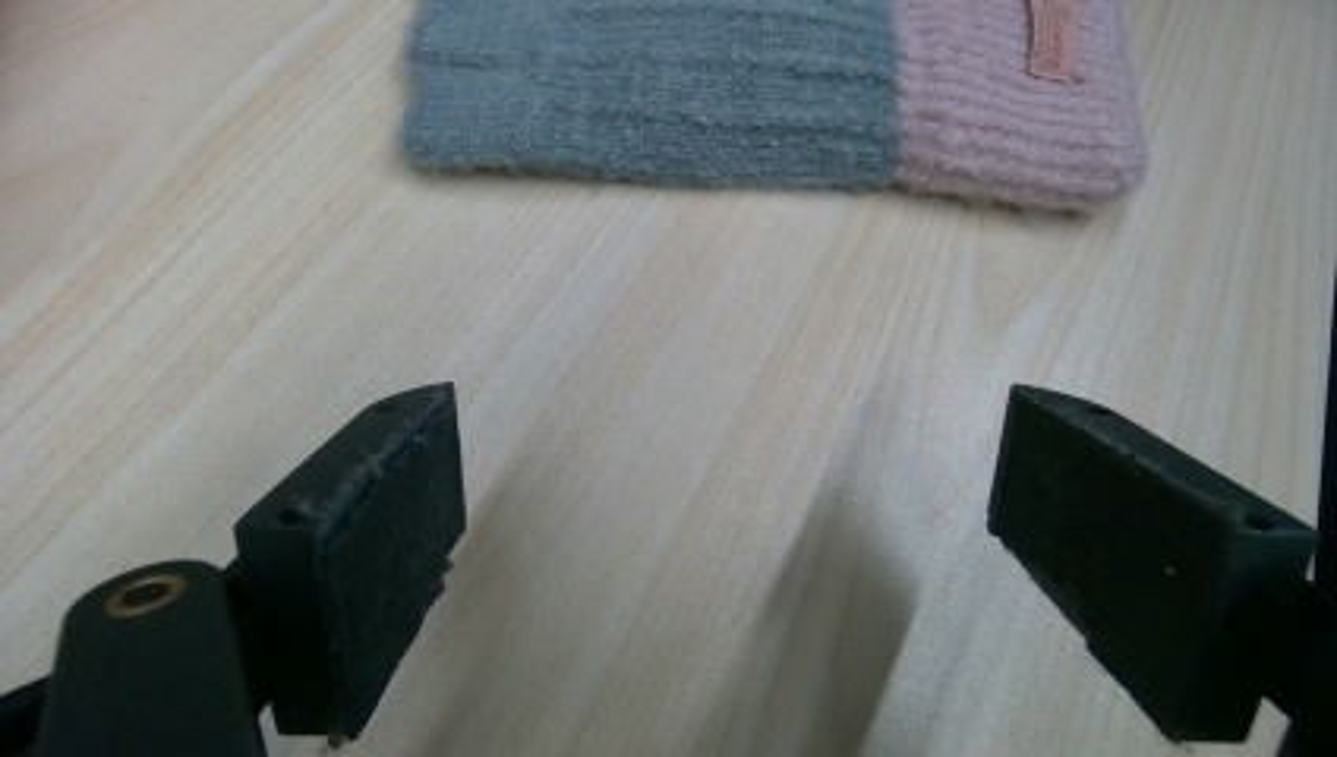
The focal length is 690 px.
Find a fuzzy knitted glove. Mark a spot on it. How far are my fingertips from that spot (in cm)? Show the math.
Where the fingertips would meet: at (727, 424), depth ≈ 11.4 cm
Fuzzy knitted glove: at (707, 93), depth ≈ 13.9 cm
Ahead = object depth - fingertip depth = 13.9 - 11.4 = 2.5 cm
Right of the fingertips ≈ -0.2 cm
Down from the fingertips ≈ -6.6 cm
Total distance = sqrt(ahead^2 + right^2 + down^2) = sqrt(2.5^2 + (-0.2)^2 + (-6.6)^2) = 7.1 cm
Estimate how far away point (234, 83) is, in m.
0.141
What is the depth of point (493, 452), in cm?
11.6
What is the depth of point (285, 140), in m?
0.137
